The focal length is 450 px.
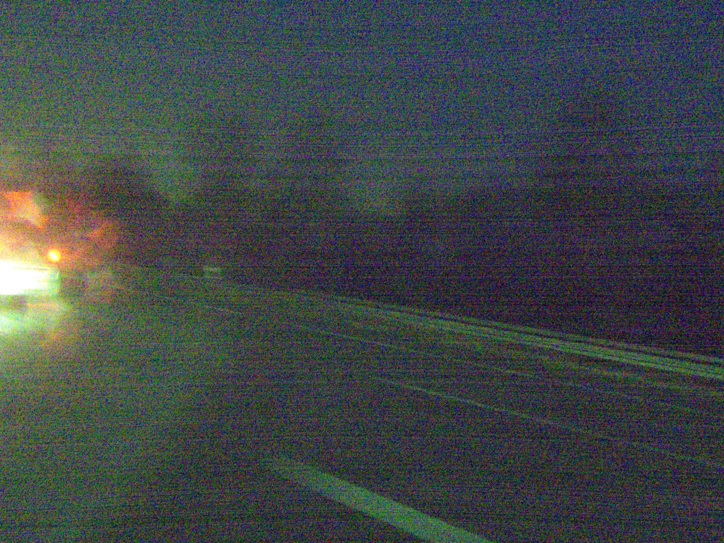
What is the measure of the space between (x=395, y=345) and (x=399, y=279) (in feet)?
29.0

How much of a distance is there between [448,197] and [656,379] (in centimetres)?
1209

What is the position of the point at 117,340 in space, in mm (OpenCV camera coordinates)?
(-4028, 1103, 7397)

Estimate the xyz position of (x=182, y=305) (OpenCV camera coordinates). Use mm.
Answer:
(-5560, 1025, 13893)

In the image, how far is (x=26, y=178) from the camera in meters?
39.6

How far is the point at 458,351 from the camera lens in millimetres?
12377

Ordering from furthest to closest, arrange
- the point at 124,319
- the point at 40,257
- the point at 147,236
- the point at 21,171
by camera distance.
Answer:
the point at 21,171 → the point at 147,236 → the point at 124,319 → the point at 40,257

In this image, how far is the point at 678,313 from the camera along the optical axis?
17005mm

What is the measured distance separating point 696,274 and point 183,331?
60.2 feet

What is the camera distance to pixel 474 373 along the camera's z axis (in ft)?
30.0

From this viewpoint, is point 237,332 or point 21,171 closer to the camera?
point 237,332

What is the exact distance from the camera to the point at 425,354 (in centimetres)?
1102

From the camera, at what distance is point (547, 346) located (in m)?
13.0

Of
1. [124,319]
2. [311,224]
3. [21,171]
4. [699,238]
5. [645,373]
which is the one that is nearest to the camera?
[124,319]

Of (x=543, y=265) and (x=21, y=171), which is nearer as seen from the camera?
(x=543, y=265)

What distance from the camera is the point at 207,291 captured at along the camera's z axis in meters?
20.6

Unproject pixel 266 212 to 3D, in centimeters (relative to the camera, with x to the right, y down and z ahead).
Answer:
(-628, -373, 2955)

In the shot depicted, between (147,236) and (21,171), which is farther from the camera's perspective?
(21,171)

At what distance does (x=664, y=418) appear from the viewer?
7202mm

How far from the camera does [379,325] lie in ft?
51.3

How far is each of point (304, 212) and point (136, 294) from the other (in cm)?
1303

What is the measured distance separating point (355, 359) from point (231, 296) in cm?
1230

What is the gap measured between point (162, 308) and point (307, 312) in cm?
568
